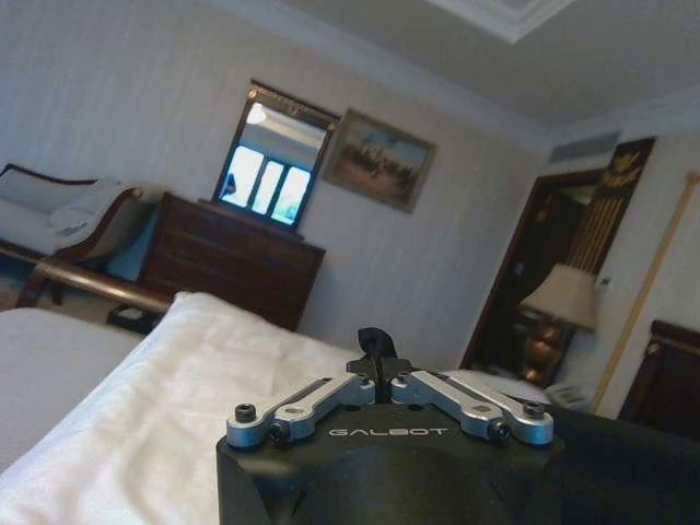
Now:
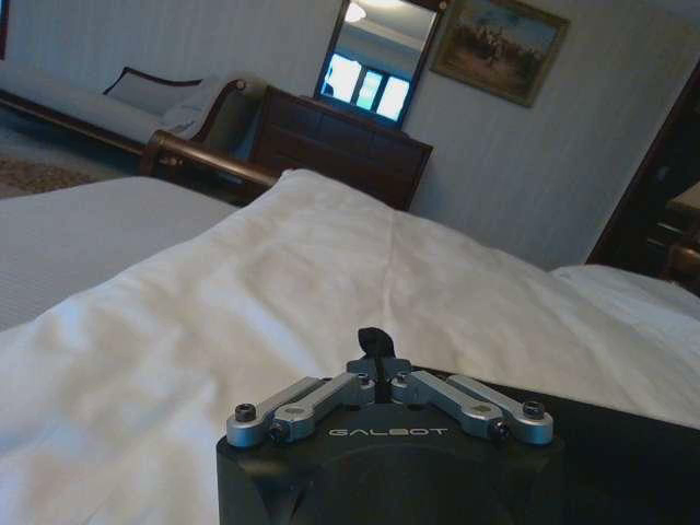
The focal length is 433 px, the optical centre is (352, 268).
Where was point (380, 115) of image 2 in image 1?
[275, 219]
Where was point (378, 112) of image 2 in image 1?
[274, 216]
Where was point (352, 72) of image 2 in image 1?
[250, 179]
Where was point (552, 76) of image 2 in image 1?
[426, 188]
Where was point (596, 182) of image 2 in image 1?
[469, 276]
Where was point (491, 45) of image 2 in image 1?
[374, 161]
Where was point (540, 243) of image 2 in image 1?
[427, 331]
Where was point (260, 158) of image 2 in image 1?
[155, 263]
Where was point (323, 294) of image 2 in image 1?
[197, 481]
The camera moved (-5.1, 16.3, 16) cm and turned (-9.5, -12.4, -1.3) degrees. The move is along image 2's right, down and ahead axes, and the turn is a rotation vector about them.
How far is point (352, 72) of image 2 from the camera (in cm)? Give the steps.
Same point in image 1: (250, 179)
Lens distortion: small
Corrected for the turn = (250, 179) rotated by (9.5, 12.4, 1.3) degrees = (346, 103)
Parallax in y = 103 - 72 = 31 px
Pixels from centre = 103 - 268 = -165 px
Depth = (focal length * move down - pixels from centre * move ahead) / parallax = (433 * 16.3 - (-165) * 16) / 31 = (7057.9 - (-2640)) / 31 = 9697.9 / 31 = 312.8 cm
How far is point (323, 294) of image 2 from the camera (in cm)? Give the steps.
Same point in image 1: (197, 481)
Lens distortion: small
Corrected for the turn = (197, 481) rotated by (9.5, 12.4, 1.3) degrees = (299, 388)
Parallax in y = 388 - 294 = 94 px
Pixels from centre = 388 - 268 = 120 px
Depth = (focal length * move down - pixels from centre * move ahead) / parallax = (433 * 16.3 - 120 * 16) / 94 = (7057.9 - 1920) / 94 = 5137.9 / 94 = 54.7 cm
